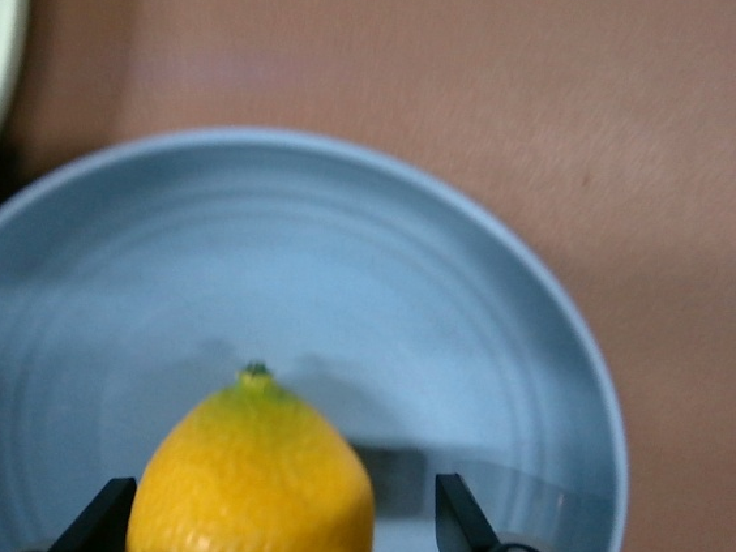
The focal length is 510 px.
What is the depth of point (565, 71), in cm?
13.3
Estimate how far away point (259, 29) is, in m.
0.134
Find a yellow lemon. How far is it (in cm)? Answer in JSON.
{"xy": [255, 506], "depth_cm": 10.5}
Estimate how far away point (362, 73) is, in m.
0.135
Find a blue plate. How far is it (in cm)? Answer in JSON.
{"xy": [423, 283], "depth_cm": 13.5}
